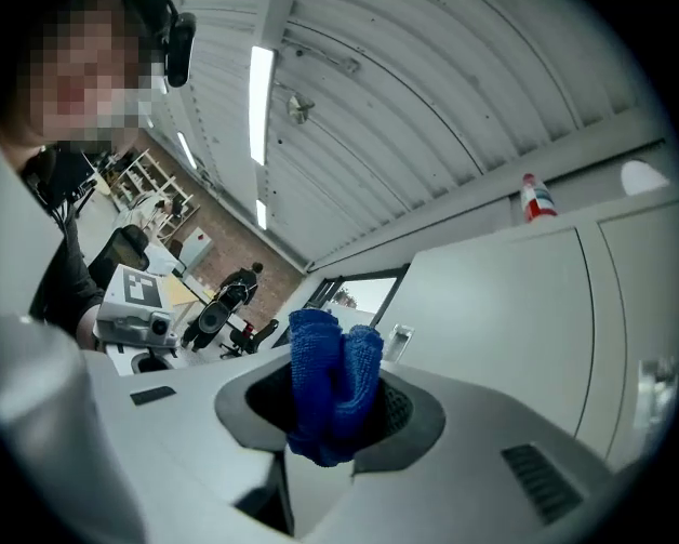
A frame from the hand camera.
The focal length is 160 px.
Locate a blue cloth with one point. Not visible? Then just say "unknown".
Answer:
(331, 385)
